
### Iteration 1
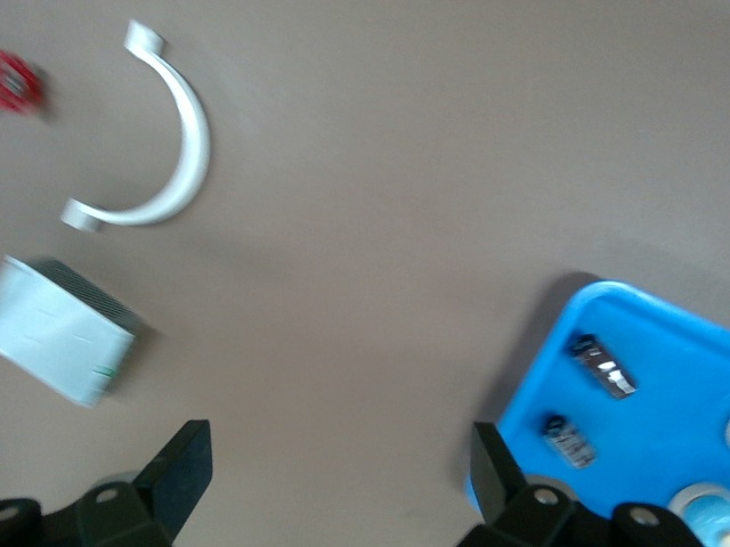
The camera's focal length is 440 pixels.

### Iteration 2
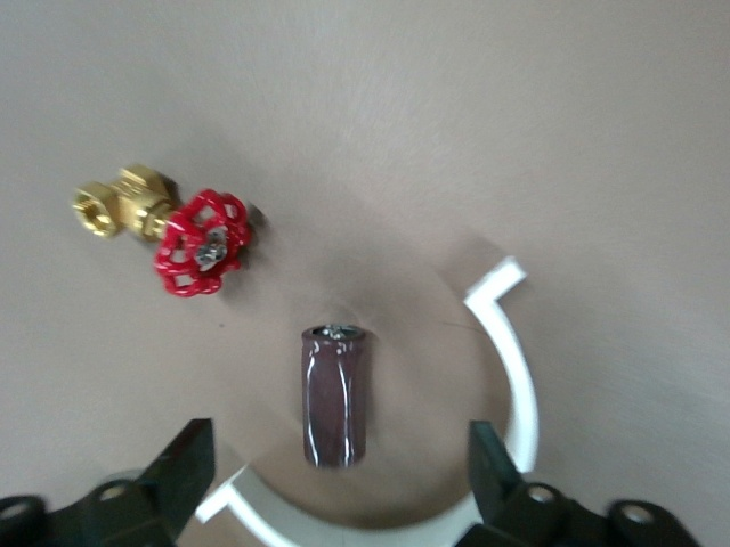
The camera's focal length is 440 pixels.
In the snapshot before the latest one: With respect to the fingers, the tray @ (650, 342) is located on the right.

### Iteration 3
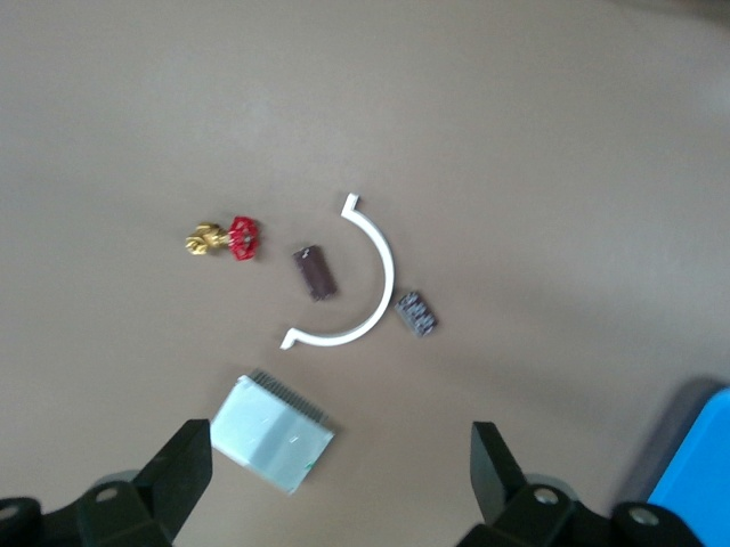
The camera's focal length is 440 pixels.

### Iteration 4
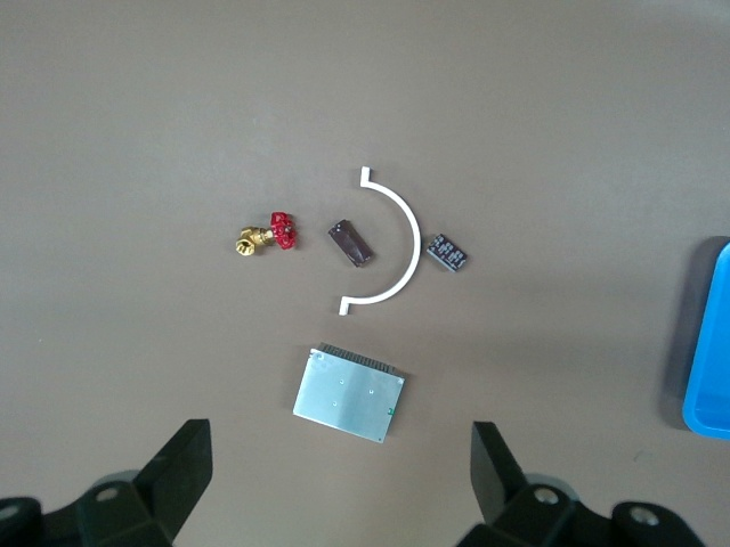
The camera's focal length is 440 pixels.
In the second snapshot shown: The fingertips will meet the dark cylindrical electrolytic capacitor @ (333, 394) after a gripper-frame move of 0.2 in left, 0.2 in up and 1.4 in forward.
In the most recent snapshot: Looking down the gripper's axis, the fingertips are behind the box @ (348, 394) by 16.4 in.
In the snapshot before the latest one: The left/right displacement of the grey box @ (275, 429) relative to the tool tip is 4.0 in left.
